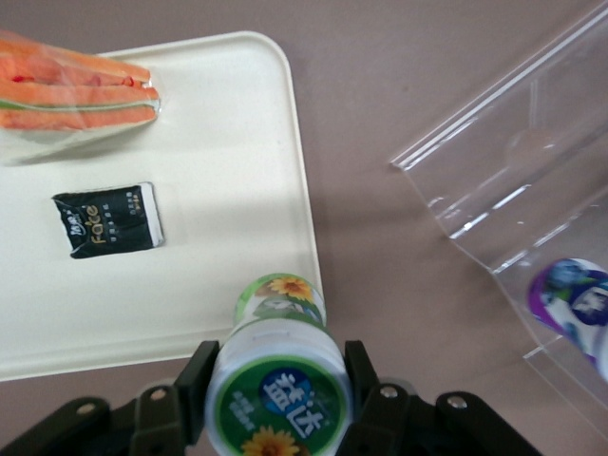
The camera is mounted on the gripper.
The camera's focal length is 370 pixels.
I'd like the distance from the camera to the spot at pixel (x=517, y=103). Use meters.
approximately 0.302 m

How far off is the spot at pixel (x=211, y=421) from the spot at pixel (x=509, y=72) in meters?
approximately 0.327 m

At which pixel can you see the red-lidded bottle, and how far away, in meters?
not in the image

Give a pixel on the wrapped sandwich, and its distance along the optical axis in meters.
(x=77, y=93), 0.236 m

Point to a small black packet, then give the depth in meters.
(x=107, y=233), 0.294 m

